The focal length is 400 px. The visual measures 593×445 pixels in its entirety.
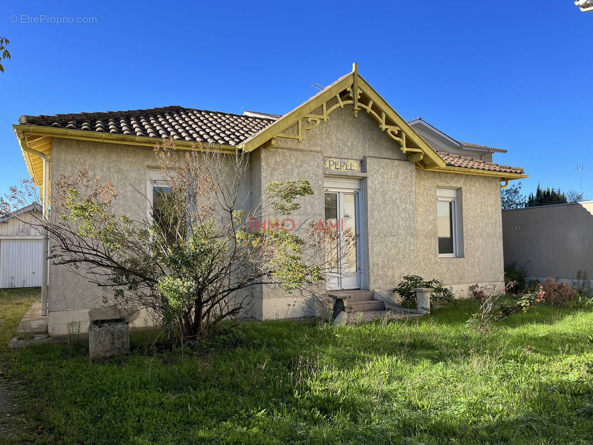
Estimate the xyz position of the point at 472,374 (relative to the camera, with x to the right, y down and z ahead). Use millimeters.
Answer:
(2228, 1924, 5059)

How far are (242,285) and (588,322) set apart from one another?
23.4 feet

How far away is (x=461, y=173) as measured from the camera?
473 inches

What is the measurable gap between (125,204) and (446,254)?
891cm

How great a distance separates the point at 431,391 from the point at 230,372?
8.00ft

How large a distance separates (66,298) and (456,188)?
10579 millimetres

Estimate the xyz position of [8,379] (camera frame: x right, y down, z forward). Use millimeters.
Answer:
(-3911, 2127, 5414)

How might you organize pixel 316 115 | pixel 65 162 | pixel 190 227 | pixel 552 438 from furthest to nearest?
1. pixel 316 115
2. pixel 65 162
3. pixel 190 227
4. pixel 552 438

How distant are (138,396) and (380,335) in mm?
4104

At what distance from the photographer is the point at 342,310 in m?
7.97

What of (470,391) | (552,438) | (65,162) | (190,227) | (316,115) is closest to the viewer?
(552,438)

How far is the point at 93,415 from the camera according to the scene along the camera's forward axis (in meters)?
4.07

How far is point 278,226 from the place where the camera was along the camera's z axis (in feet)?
28.2

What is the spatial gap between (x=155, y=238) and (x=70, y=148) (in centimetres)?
326

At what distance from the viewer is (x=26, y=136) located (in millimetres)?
7453

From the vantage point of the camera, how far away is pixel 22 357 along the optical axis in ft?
20.1

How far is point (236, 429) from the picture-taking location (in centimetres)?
371

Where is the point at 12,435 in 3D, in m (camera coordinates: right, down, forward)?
(-2.69, 2.02, 3.77)

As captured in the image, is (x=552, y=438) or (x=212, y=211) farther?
(x=212, y=211)

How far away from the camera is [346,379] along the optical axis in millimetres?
4840

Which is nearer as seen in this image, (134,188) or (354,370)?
(354,370)

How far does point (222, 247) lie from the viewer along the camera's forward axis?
6082 mm

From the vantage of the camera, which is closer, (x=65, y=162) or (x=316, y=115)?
(x=65, y=162)
